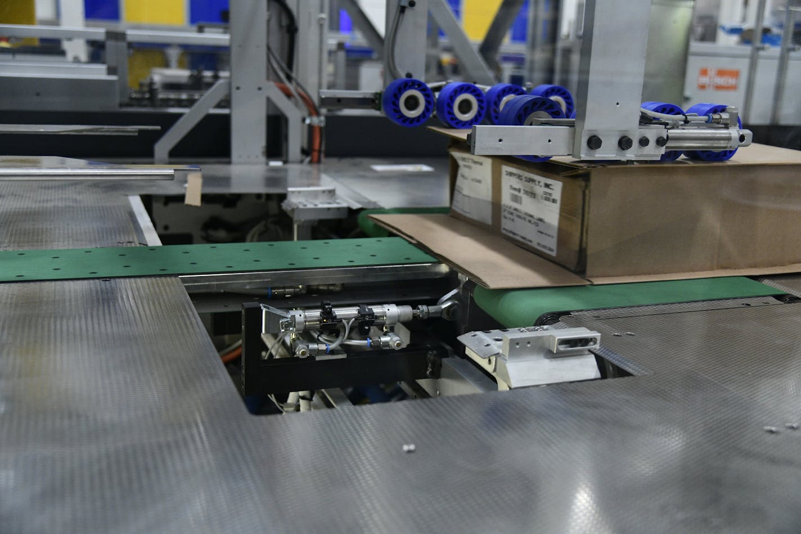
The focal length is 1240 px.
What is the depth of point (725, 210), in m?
1.54
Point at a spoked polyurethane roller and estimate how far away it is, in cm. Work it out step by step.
Location: (529, 112)
Edge pixels: (529, 160), (530, 94)
Size in the image = √((530 − 529)² + (160 − 94)²) = 66 px
Physical size ≈ 8.1 cm
Depth = focal length × physical size ÷ size in the image = 1240 × 8.1 ÷ 66 = 152.2 cm
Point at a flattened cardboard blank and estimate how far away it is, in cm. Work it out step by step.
Location: (479, 252)
Edge pixels: (372, 215), (586, 284)
Size in the image = √((586 − 372)² + (284 − 215)²) = 225 px
Physical size ≈ 29.1 cm
Depth = focal length × physical size ÷ size in the image = 1240 × 29.1 ÷ 225 = 160.4 cm
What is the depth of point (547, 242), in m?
1.56
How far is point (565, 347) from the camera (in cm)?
124.8
